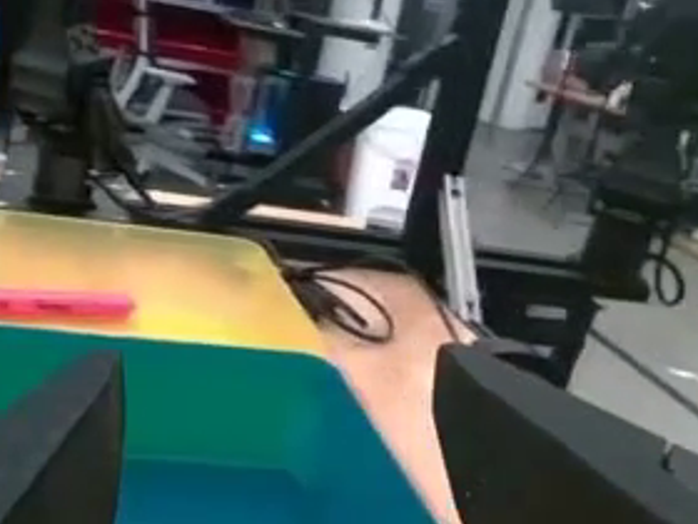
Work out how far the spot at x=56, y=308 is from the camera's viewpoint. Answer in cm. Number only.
53.6

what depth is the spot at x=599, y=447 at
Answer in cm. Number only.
8.0

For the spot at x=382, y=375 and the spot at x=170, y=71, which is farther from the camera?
spot at x=170, y=71

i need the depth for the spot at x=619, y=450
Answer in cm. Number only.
7.9

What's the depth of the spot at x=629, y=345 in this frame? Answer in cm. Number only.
346.4

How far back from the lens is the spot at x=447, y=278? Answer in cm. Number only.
80.4

